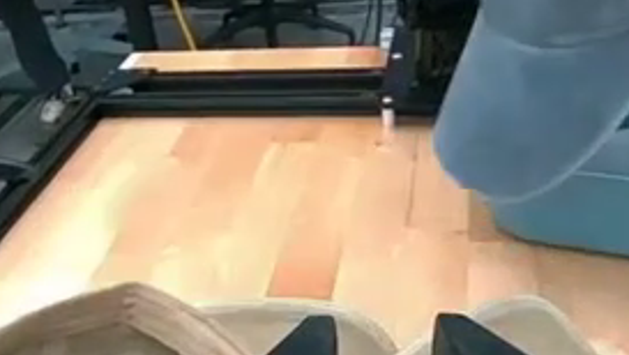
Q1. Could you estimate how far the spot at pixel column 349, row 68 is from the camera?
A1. 82.9 centimetres

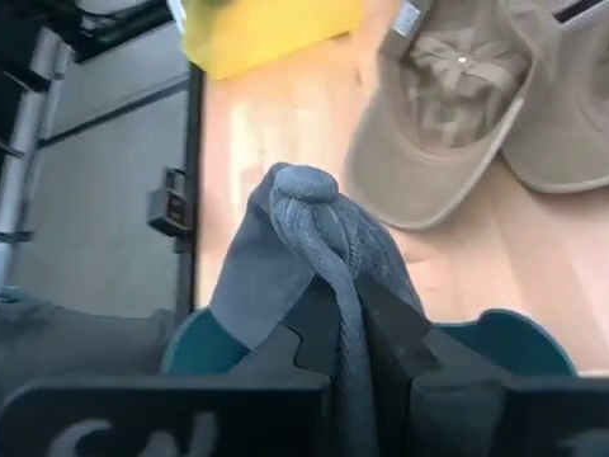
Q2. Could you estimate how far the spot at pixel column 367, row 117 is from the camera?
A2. 43.7 centimetres

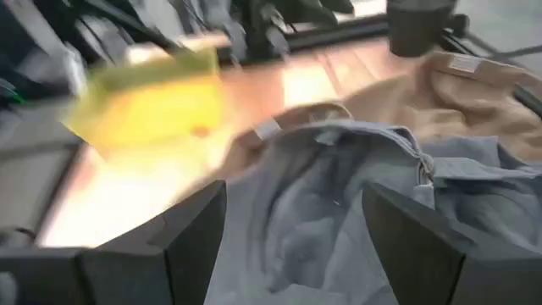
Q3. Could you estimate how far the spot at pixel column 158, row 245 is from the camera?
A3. 6.0 centimetres

